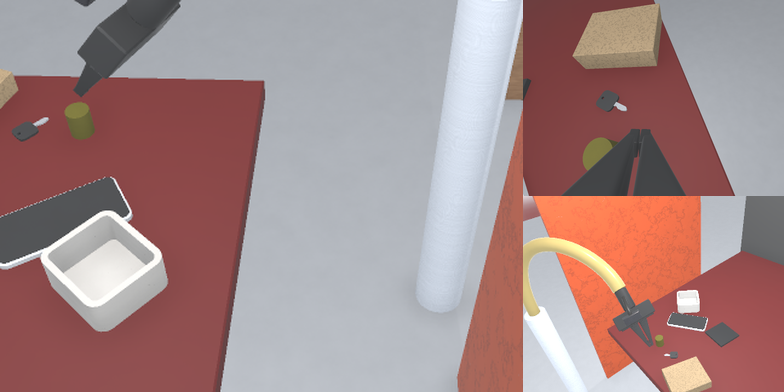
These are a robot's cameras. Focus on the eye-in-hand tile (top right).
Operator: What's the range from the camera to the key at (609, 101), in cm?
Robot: 16.7 cm.
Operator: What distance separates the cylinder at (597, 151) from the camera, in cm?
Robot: 11.2 cm.
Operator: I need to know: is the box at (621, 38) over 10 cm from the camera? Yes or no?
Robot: Yes.
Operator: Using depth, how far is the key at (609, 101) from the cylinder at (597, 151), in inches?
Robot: 2.7 in.
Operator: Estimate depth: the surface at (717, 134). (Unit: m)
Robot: 0.763 m.
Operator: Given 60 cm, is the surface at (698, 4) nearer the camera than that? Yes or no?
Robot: No.
